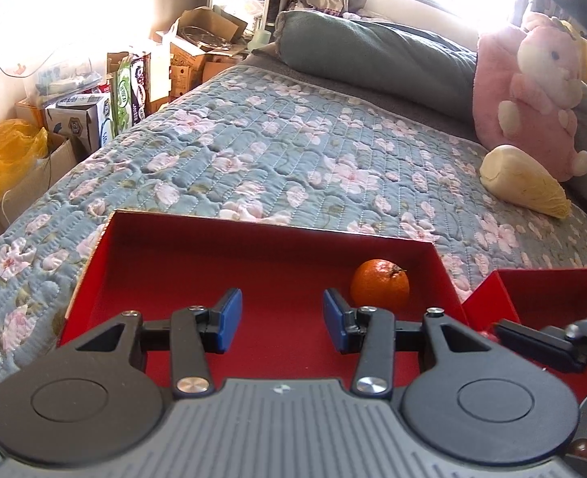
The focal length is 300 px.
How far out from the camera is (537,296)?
19.8 cm

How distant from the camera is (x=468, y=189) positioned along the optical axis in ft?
1.210

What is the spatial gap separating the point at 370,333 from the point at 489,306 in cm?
12.4

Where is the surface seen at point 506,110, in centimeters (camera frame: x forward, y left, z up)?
(41.0, -38.7, 22.5)

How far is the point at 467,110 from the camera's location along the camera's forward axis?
0.557 m

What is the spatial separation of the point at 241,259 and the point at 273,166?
132 millimetres

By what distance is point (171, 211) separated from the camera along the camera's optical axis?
0.234 metres

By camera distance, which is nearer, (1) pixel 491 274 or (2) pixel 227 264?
(1) pixel 491 274

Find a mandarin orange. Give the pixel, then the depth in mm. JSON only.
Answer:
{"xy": [380, 284], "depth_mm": 188}

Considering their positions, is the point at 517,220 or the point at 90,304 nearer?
the point at 90,304

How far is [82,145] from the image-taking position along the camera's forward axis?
0.726 meters

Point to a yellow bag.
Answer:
(3, 152)

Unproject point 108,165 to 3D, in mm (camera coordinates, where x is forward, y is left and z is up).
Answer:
(258, 186, 72)

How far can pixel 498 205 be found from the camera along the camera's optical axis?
365 millimetres

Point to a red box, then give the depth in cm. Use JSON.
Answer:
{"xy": [186, 270], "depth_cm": 19.4}

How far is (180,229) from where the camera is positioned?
191 millimetres

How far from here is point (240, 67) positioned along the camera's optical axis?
0.525 metres

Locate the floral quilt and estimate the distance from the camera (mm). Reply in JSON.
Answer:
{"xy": [283, 144], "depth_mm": 343}

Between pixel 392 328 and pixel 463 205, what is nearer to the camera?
pixel 392 328

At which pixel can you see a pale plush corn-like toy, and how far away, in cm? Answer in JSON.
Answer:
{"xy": [526, 180], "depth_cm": 34.1}

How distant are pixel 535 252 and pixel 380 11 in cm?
213.8

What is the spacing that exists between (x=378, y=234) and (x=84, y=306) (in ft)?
0.781

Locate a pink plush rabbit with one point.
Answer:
(534, 91)
